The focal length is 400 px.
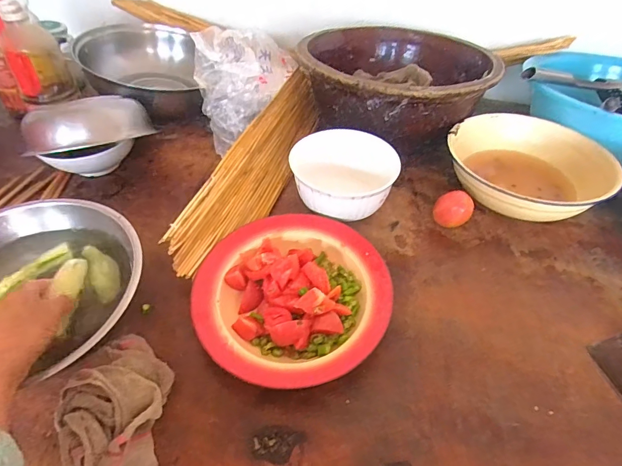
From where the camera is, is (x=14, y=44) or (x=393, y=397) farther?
(x=14, y=44)

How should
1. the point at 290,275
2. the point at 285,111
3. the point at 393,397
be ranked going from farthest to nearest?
the point at 285,111 → the point at 290,275 → the point at 393,397

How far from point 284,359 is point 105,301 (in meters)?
0.216

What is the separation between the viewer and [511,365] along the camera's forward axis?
0.448 metres

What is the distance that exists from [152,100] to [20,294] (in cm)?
45.6

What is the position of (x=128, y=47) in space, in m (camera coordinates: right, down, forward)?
(-0.346, -0.353, 0.789)

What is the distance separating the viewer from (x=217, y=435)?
1.348 feet

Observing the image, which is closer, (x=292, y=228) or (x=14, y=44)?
(x=292, y=228)

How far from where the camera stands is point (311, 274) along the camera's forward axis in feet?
1.597

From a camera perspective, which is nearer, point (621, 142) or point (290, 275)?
point (290, 275)

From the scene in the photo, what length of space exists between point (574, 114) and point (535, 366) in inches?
17.78

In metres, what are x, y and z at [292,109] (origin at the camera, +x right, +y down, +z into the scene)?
(-0.031, -0.217, 0.714)

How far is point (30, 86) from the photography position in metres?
0.655

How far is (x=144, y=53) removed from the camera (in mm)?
808

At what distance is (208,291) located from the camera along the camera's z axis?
48.2 centimetres

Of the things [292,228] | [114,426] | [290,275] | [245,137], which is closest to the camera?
[114,426]

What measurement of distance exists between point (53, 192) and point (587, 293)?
760mm

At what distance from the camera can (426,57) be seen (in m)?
0.853

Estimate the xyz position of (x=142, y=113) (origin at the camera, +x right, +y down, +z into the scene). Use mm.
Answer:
(-261, -186, 644)

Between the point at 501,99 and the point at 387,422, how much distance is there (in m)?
0.837

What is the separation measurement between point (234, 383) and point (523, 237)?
0.439 meters

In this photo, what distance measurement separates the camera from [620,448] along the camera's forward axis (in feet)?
1.259

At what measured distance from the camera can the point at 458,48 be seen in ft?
2.603
